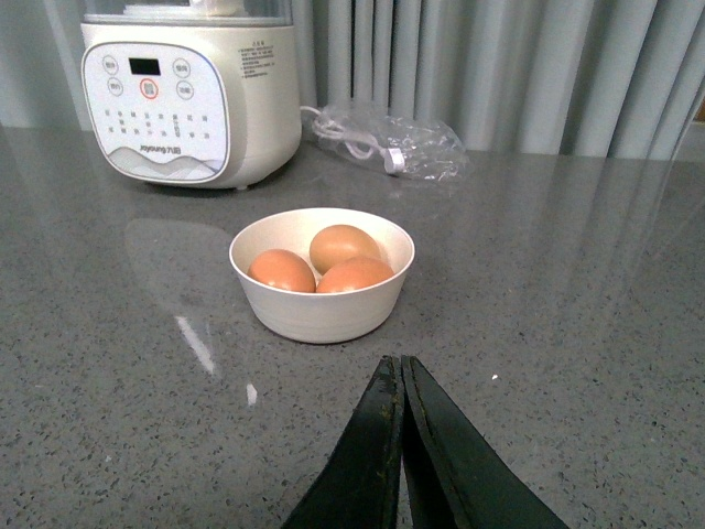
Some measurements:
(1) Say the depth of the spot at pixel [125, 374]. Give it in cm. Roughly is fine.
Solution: About 25 centimeters
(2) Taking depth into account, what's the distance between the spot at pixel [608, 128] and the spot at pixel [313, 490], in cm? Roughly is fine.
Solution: About 76 centimeters
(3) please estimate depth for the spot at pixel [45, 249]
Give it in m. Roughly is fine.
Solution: About 0.39 meters
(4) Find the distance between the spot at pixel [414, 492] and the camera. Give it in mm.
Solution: About 83 millimeters
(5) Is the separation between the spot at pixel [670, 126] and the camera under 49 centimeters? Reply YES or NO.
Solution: NO
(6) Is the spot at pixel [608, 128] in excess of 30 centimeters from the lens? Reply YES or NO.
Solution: YES
